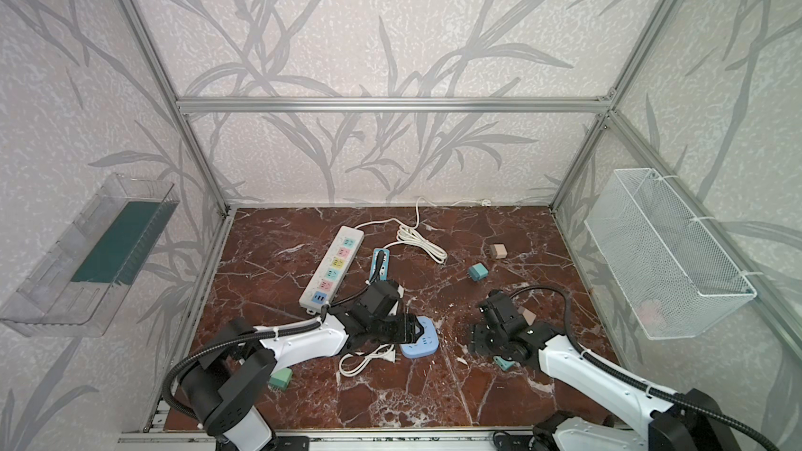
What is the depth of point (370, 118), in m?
1.03
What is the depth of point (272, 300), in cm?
100.7
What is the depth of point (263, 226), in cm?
120.2
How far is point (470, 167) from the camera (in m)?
1.18
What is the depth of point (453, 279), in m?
1.06
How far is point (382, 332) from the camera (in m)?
0.75
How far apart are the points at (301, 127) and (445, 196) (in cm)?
55.3
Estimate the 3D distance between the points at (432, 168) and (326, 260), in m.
0.47
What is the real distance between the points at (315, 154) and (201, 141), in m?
0.34
